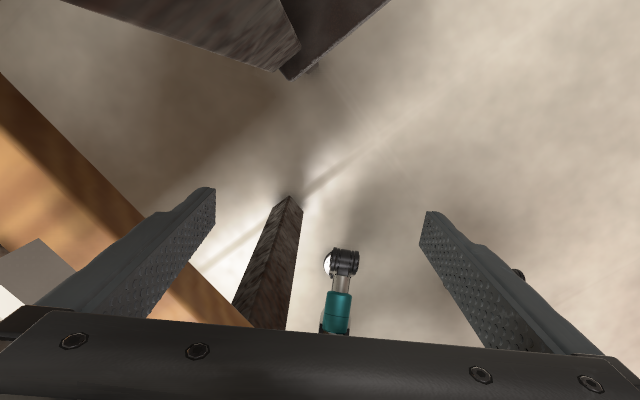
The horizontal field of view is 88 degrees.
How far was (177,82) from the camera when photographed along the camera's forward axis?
0.888 metres

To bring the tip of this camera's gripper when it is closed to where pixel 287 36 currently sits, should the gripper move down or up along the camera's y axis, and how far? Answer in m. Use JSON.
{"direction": "up", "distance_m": 0.152}

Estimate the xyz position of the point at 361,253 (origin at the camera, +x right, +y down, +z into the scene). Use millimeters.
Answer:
(129, 167, 1041)

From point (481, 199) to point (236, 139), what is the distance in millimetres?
729

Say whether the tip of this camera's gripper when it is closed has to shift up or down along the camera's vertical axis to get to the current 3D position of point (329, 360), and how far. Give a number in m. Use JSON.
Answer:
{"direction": "down", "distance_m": 0.022}

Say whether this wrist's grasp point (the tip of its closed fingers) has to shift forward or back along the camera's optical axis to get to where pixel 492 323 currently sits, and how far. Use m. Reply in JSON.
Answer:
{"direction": "back", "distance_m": 0.081}

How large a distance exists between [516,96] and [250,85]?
710mm

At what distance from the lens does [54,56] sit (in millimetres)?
870

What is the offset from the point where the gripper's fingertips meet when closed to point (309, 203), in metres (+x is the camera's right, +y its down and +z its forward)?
(-0.031, -0.001, 0.783)

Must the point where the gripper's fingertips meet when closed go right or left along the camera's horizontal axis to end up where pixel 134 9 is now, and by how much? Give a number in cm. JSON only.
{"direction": "left", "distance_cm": 5.7}

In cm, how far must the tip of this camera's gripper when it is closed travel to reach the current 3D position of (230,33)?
11.5

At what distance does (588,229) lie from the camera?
1.010 metres

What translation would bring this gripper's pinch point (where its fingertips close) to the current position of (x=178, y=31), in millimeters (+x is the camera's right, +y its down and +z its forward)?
(-57, -79, -73)

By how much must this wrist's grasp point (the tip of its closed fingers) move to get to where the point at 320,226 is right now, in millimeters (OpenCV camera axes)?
(1, 69, 806)

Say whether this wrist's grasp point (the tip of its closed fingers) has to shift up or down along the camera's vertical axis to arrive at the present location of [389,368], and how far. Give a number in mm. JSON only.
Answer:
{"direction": "down", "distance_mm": 24}

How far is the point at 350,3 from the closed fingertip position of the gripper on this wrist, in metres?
0.308

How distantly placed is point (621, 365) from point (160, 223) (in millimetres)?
164

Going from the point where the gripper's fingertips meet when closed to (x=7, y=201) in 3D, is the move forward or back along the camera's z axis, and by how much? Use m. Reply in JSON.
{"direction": "forward", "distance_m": 0.023}

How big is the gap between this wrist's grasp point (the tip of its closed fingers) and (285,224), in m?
0.591

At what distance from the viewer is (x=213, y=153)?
37.25 inches
